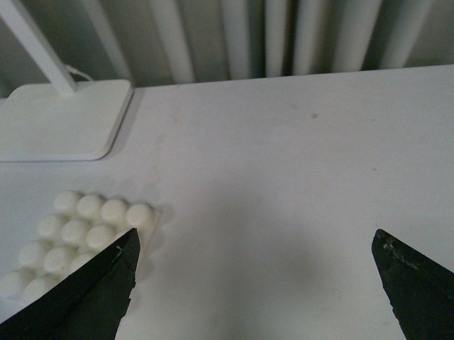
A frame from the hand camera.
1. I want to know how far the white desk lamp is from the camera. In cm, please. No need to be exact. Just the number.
42
